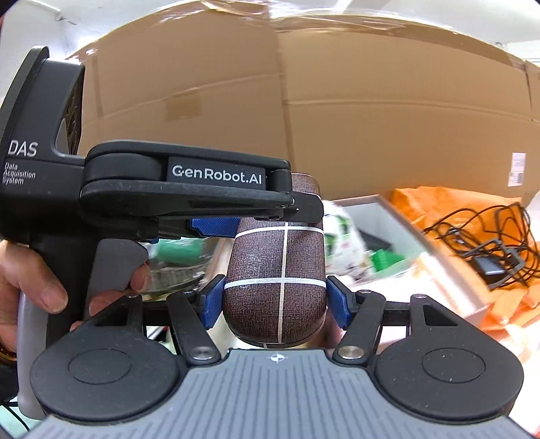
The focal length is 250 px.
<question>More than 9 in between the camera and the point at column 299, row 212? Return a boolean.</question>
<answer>False</answer>
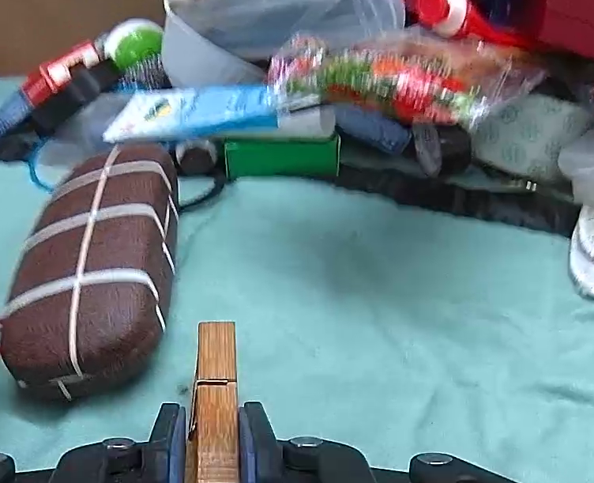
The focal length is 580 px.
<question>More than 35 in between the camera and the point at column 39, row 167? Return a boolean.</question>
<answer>False</answer>
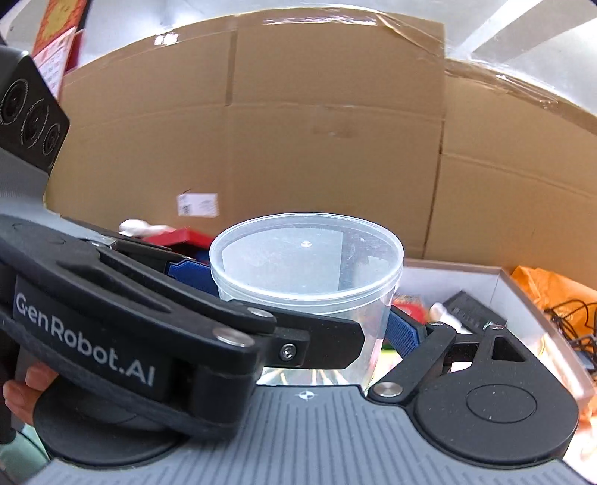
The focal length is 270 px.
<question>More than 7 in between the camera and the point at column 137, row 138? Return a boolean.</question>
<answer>True</answer>
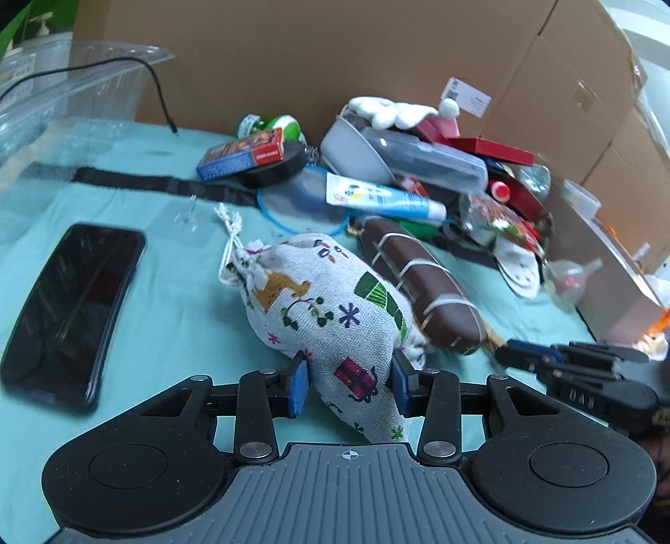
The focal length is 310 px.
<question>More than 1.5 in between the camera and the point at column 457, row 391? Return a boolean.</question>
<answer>True</answer>
